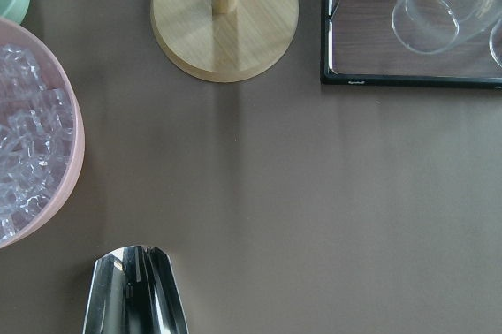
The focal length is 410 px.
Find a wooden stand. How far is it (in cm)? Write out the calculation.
Location: (217, 40)
Edges: (157, 41), (291, 41)
Span in the image = 291 - 157 = 134 px
Physical span: about 13.4 cm
Distance from the camera = focal length * physical span / span in the image = 410 * 13.4 / 134 = 41.0 cm
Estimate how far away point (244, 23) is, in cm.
40.9
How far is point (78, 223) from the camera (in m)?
0.41
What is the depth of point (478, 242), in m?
0.40
